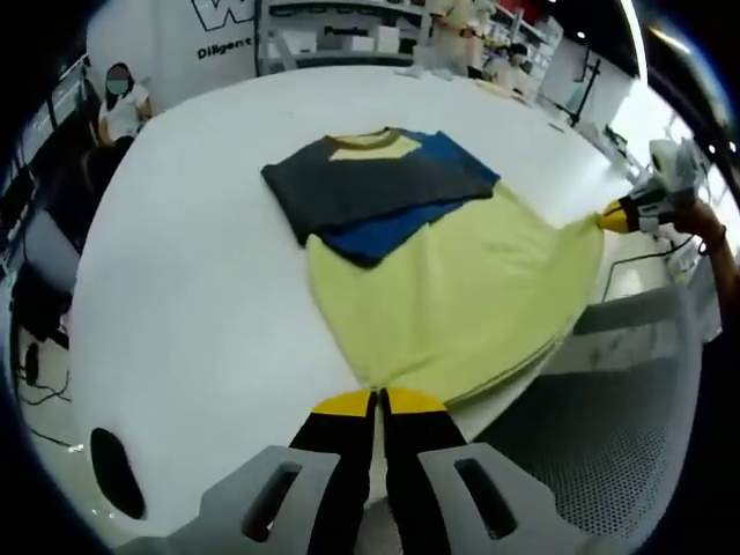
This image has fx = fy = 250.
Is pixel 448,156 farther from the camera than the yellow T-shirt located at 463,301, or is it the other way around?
Pixel 448,156

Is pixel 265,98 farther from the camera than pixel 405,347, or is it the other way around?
Pixel 265,98

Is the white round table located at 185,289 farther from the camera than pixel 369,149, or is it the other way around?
Pixel 369,149

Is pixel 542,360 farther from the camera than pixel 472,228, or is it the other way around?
Pixel 472,228

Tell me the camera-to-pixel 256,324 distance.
189 mm

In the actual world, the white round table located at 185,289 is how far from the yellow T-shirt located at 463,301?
276 mm

